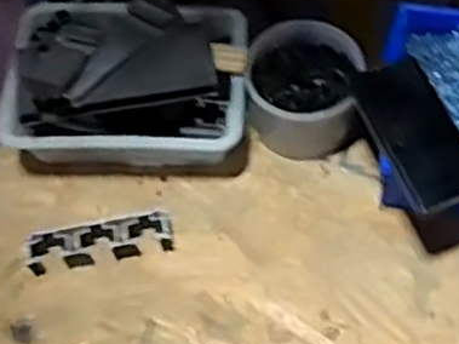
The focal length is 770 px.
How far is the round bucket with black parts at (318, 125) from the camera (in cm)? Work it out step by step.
Edges: (305, 19), (305, 160)
Real size ≈ 14.4 cm
Size in the image = 160 − 19 = 141 px
Depth = focal length × real size / size in the image = 770 × 14.4 / 141 = 78.6 cm
